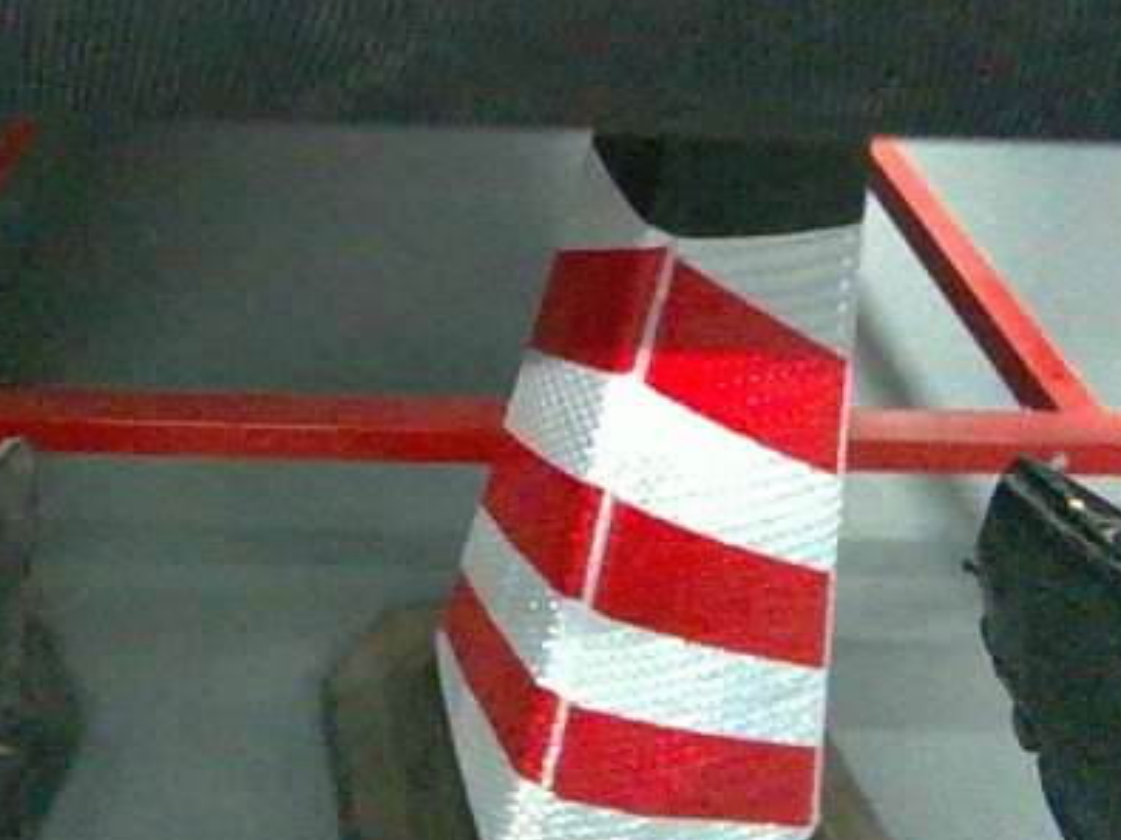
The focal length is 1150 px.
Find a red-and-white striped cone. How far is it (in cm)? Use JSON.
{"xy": [639, 614], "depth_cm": 58.2}
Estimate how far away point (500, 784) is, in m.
0.660
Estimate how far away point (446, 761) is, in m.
0.808
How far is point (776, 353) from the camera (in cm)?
53.2
